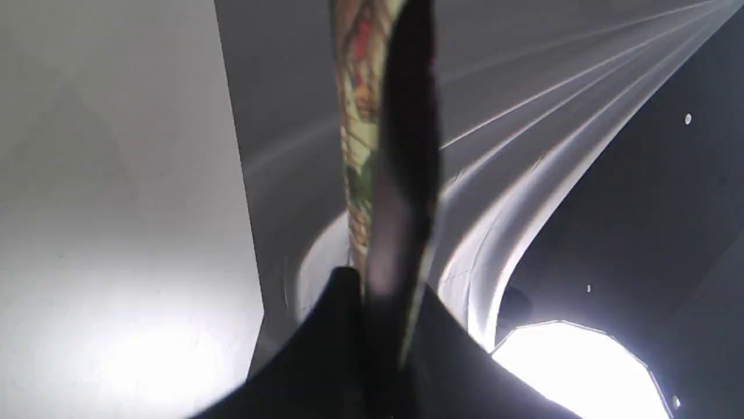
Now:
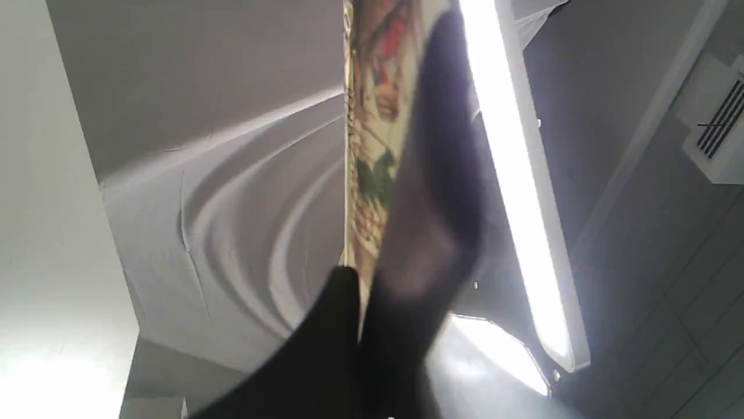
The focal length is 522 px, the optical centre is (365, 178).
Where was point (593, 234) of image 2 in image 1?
out of view
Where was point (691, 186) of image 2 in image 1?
out of view
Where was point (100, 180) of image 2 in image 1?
[242, 162]
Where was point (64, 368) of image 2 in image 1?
[195, 365]
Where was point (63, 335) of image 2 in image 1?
[197, 331]
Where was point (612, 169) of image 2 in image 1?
out of view
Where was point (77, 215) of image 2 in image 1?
[220, 202]
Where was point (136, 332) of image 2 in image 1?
[259, 322]
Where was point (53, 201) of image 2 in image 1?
[200, 189]
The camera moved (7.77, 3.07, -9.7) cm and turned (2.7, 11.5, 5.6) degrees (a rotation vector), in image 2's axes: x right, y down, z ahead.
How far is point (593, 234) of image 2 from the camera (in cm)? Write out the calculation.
In image 1: out of view, so can't triangulate
Depth by eye: about 386.4 cm
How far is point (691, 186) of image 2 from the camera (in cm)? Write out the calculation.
In image 1: out of view, so can't triangulate
Depth by eye: about 327.4 cm
